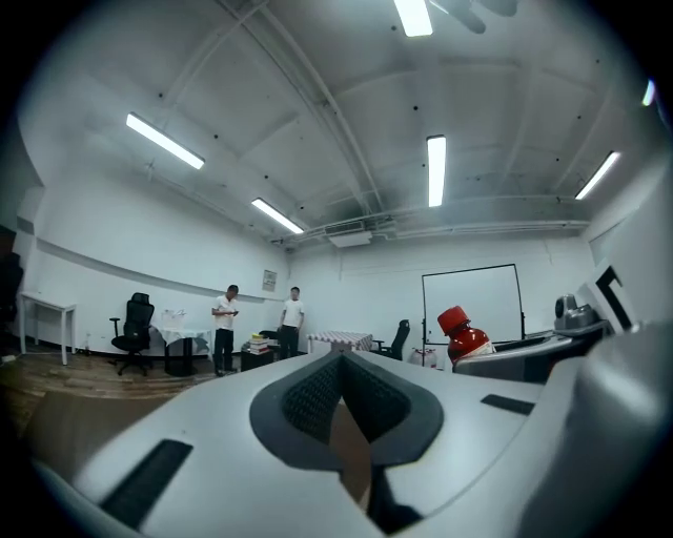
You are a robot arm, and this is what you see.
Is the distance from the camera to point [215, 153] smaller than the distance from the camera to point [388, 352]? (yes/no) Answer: yes
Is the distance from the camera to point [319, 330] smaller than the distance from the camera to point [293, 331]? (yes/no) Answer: no
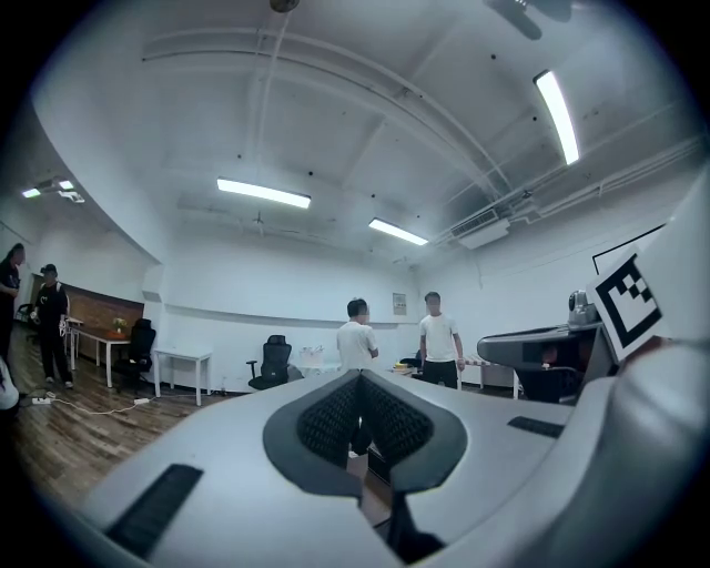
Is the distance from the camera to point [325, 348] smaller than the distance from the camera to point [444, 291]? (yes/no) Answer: yes
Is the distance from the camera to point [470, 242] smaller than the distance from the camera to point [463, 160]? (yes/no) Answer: no
